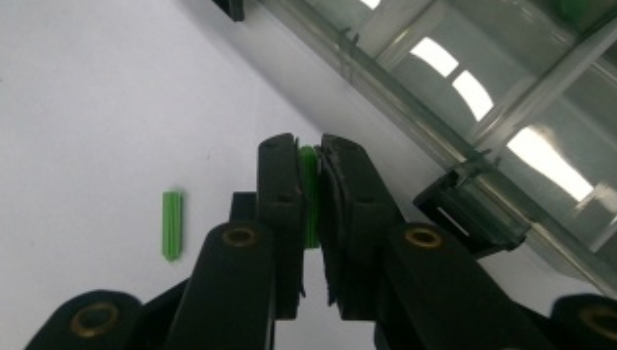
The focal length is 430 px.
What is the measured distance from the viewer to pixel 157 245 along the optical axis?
0.520 feet

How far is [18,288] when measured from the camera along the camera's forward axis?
0.16 metres

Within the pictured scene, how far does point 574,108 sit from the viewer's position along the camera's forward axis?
0.15m

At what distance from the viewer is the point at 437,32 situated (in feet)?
0.51

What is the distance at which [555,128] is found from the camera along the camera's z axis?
0.15m

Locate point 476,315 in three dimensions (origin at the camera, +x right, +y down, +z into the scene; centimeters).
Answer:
(2.1, 1.8, 5.6)

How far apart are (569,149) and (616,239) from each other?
31mm

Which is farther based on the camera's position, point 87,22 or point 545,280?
point 87,22

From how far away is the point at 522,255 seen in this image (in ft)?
0.48

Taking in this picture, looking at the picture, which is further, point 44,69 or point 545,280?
point 44,69

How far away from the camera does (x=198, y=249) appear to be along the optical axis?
0.515ft

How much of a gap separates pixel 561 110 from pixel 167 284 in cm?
15.2

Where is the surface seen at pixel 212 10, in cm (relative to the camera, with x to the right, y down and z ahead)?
(-3.8, -6.5, 16.4)

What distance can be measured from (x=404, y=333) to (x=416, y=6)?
115 mm

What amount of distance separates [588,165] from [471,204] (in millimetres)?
54

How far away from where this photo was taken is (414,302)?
0.203 ft

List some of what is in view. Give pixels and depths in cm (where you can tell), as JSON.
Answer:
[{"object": "green plug", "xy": [308, 192]}, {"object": "organizer box", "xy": [408, 110], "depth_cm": 11.6}]
